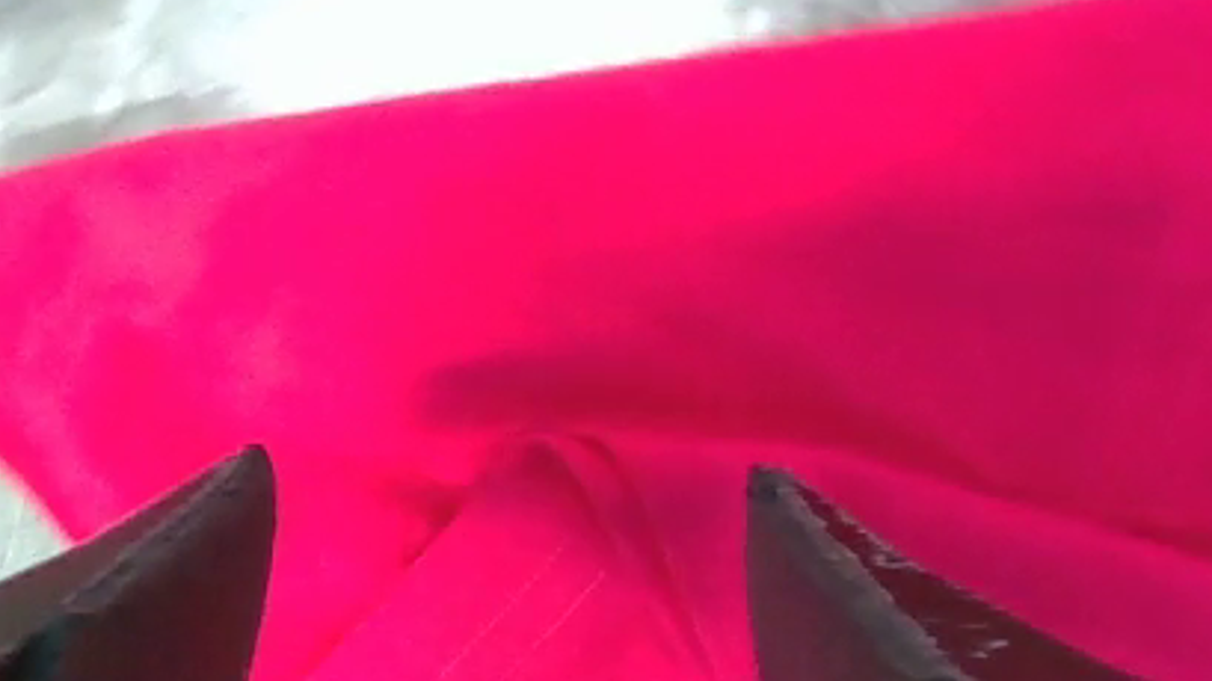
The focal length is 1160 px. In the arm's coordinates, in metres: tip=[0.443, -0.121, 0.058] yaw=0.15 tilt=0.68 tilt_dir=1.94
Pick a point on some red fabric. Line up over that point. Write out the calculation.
Red fabric: at (1106, 291)
Where the gripper would land: (547, 428)
Offset right in the picture ≈ 0.078 m
Offset up in the picture ≈ 0.024 m
Picture right, in the arm's axes = (cos(yaw), sin(yaw)) = (cos(0.15), sin(0.15)) = (0.989, 0.149)
Picture up, in the arm's axes = (-sin(yaw), cos(yaw)) = (-0.149, 0.989)
Move = offset right × picture right + offset up × picture up = 0.078 × (0.989, 0.149) + 0.024 × (-0.149, 0.989) = (0.074, 0.035) m
Target = tip + move = (0.443, -0.121) + (0.074, 0.035) = (0.517, -0.086) m
Distance to move = √(0.074² + 0.035²) = 0.082 m
Lined up before the move (within 0.02 m)? 0.082 ≥ 0.02, so no
